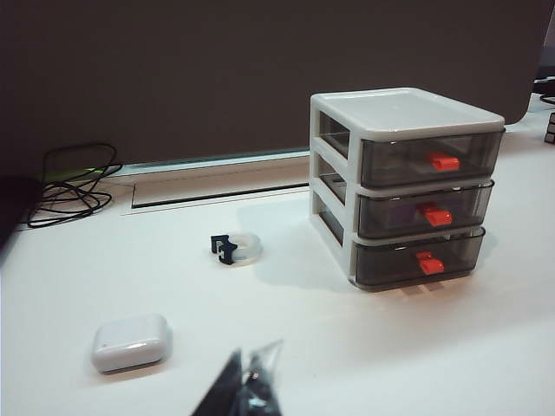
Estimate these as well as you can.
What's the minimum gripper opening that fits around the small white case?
Around 1.4 inches

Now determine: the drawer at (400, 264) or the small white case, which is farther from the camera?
The drawer

